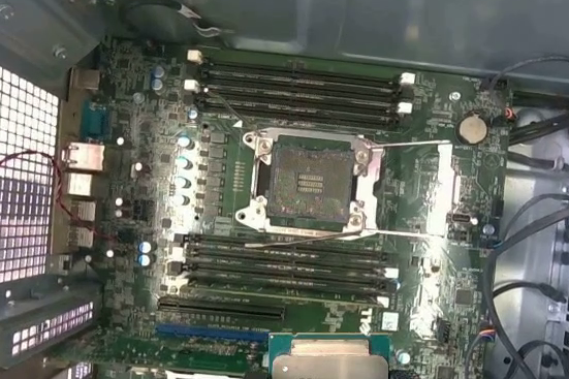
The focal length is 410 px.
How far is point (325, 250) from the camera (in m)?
0.298
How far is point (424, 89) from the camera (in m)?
0.301
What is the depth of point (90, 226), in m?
0.281
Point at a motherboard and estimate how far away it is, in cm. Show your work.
Pixel: (265, 193)
Opposite edges: (70, 240), (480, 272)
Apparent span = sqrt((480 - 70)^2 + (272 - 240)^2) = 411 px
Actual span: about 29.6 cm
Depth = focal length * actual span / apparent span = 410 * 29.6 / 411 = 29.5 cm
